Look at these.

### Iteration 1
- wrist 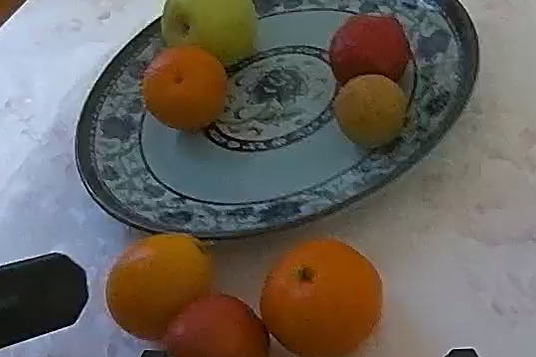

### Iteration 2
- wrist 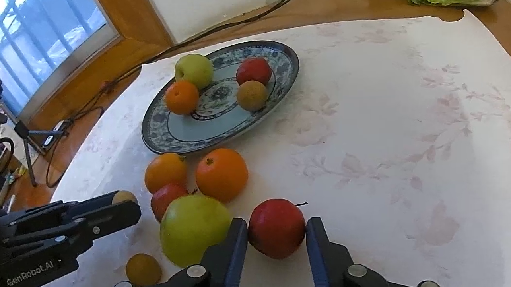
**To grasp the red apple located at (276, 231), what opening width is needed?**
Best guess: 29 mm.

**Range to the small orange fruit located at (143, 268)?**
I'd estimate 132 mm.

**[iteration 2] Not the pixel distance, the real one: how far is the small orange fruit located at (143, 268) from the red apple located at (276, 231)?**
95 mm

